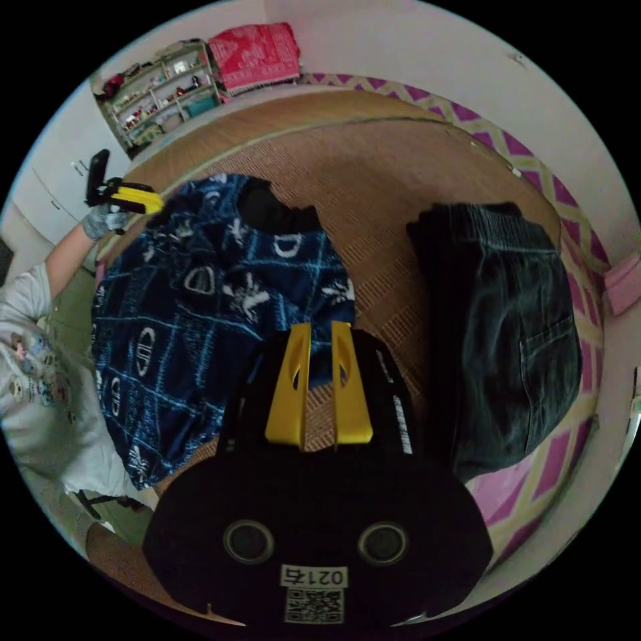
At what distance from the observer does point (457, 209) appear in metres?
0.152

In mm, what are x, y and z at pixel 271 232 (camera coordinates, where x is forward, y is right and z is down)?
(272, -81, -150)

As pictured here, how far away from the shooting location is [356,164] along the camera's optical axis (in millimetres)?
348

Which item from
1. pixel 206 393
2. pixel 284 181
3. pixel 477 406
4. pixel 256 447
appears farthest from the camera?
pixel 284 181

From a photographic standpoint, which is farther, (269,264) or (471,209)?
(269,264)

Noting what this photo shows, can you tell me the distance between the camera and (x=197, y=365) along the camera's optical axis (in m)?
0.225

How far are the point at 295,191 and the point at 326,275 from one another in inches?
8.66

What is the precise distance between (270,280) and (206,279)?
0.358 feet

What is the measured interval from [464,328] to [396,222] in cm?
23.6

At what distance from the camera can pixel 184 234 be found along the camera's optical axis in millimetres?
287

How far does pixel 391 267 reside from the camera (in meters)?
0.262

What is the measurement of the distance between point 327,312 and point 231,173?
0.430 m

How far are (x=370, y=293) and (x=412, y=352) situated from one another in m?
0.097

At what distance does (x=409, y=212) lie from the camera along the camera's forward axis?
0.299 metres

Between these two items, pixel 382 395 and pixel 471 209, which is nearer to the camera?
pixel 382 395

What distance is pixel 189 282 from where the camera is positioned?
0.258 m

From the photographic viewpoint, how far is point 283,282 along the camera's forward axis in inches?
9.84

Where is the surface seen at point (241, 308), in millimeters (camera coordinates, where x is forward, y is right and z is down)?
(241, -110, -25)

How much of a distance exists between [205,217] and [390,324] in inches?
15.62

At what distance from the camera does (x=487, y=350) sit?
0.144m

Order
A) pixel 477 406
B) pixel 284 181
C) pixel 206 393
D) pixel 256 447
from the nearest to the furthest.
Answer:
pixel 256 447
pixel 477 406
pixel 206 393
pixel 284 181

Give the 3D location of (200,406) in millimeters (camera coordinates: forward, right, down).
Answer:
(208, -164, 108)

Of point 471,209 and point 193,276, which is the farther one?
point 193,276
